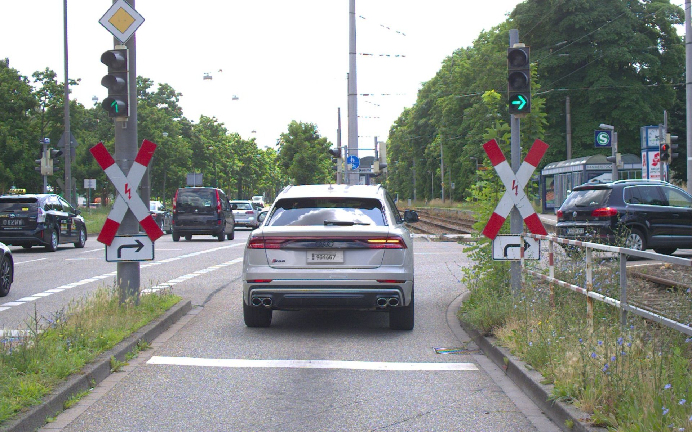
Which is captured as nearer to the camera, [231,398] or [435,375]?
[231,398]

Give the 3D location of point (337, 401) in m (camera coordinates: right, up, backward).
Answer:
(-0.05, -1.46, -9.50)

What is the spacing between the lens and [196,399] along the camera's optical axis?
376 inches

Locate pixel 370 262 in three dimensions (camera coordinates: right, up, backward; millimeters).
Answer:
(287, -546, -13392)

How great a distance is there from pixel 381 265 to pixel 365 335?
97 cm

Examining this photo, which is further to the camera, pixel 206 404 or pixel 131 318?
pixel 131 318

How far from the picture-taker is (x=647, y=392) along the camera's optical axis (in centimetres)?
785

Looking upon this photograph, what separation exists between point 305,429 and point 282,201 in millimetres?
5751

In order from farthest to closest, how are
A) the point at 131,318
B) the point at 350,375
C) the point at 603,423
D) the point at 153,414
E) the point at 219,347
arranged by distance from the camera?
the point at 131,318, the point at 219,347, the point at 350,375, the point at 153,414, the point at 603,423

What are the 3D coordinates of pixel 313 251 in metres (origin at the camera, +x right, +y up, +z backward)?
(-0.33, -0.44, -13.45)

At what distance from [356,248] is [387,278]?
1.50 feet

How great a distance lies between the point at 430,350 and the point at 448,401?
10.5 ft

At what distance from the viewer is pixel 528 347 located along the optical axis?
1139cm

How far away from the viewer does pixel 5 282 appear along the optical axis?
18.5m

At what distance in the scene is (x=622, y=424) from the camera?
7.42 m

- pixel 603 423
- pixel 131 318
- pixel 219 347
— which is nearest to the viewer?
pixel 603 423

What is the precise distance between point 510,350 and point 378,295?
2084 millimetres

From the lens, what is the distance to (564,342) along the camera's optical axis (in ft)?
30.6

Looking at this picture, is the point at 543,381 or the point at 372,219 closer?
the point at 543,381

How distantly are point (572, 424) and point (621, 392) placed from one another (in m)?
0.83

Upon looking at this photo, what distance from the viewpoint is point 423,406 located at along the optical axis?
31.0 ft

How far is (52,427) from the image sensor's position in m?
8.18

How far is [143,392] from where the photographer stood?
32.0ft
